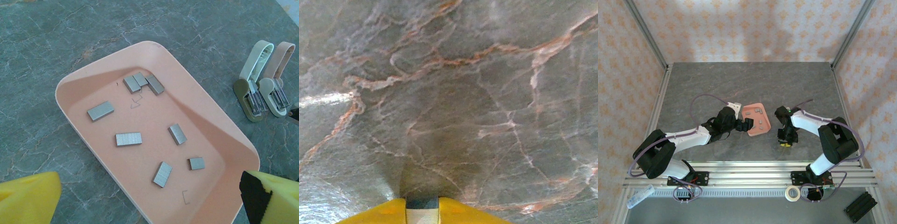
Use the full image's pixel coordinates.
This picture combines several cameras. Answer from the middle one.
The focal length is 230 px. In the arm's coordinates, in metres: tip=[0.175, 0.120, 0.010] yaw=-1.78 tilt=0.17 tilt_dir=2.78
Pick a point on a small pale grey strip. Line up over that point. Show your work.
Small pale grey strip: at (422, 223)
Where the gripper would land: (424, 208)
Error right in the picture ≈ -0.001 m
Error up in the picture ≈ -0.001 m
Picture right, in the arm's axes = (cos(yaw), sin(yaw)) = (cos(-1.78), sin(-1.78)) = (-0.208, -0.978)
Picture up, in the arm's axes = (-sin(yaw), cos(yaw)) = (0.978, -0.208)
Move = error right × picture right + error up × picture up = -0.001 × (-0.208, -0.978) + (-0.001) × (0.978, -0.208) = (-0.001, 0.001) m
New position = tip + move = (0.175, 0.120) + (-0.001, 0.001) = (0.174, 0.121) m
Length of the move = √((-0.001)² + 0.001²) = 0.001 m
Lined up before moving (within 0.02 m)? 0.001 < 0.02, so yes
